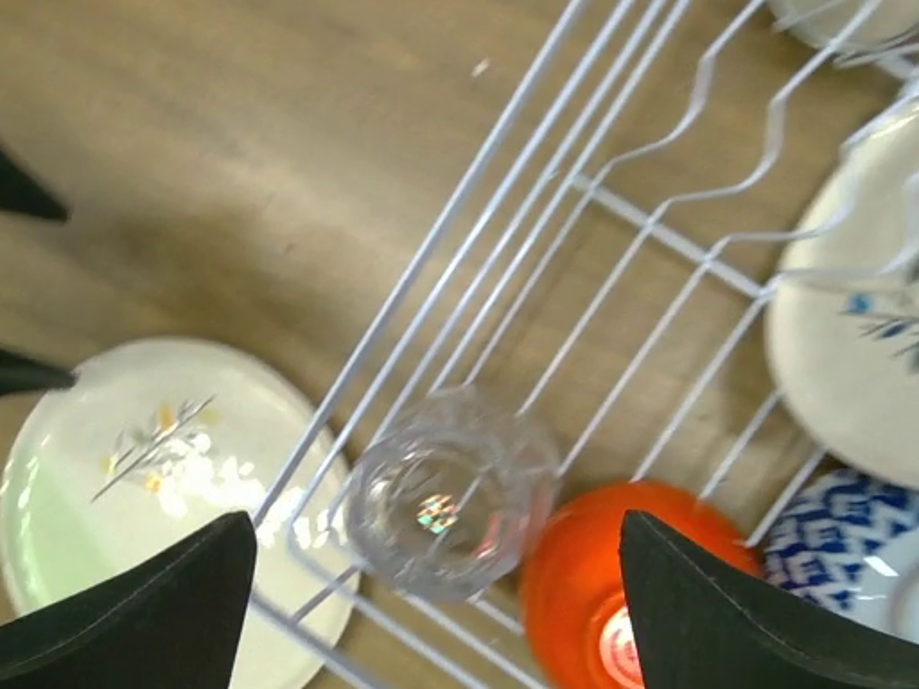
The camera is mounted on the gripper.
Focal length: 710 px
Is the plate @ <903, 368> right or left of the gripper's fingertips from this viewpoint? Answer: right
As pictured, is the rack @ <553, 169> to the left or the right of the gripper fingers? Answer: right
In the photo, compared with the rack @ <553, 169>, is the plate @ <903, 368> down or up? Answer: down
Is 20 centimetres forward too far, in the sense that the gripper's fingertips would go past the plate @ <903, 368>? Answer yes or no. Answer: yes
